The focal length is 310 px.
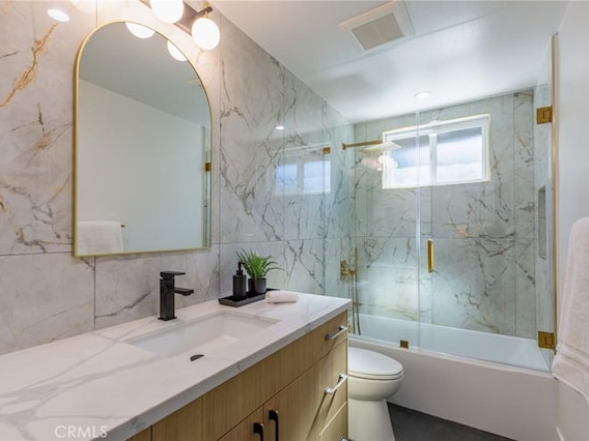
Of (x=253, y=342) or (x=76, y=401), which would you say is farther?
(x=253, y=342)

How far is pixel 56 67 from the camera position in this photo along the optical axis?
37.5 inches

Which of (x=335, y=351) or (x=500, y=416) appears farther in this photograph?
(x=500, y=416)

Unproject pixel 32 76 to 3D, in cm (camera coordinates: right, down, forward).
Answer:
(-80, -44, 89)

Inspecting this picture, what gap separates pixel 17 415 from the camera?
0.57 m

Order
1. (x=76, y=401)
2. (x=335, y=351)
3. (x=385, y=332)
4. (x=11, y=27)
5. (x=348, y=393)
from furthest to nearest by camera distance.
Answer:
(x=385, y=332)
(x=348, y=393)
(x=335, y=351)
(x=11, y=27)
(x=76, y=401)

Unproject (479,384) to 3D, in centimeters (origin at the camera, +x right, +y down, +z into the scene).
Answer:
(123, 110, 210)

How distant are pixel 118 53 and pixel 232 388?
4.17ft

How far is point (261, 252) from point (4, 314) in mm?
1240

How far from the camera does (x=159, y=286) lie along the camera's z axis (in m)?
1.26

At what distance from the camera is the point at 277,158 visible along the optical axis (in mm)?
2102

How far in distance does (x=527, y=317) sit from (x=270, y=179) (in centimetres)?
255

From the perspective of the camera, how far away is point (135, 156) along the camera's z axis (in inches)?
47.6

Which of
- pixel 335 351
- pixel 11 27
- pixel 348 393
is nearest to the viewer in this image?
pixel 11 27

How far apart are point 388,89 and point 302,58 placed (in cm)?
92

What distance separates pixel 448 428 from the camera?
2.06 m

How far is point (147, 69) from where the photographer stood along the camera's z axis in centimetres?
128

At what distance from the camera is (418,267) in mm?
3117

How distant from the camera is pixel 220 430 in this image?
79 centimetres

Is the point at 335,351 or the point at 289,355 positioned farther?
the point at 335,351

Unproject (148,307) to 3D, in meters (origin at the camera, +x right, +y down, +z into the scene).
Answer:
(-0.60, 0.36, 1.22)

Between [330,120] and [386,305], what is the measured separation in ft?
6.39

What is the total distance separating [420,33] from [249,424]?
2.19 m
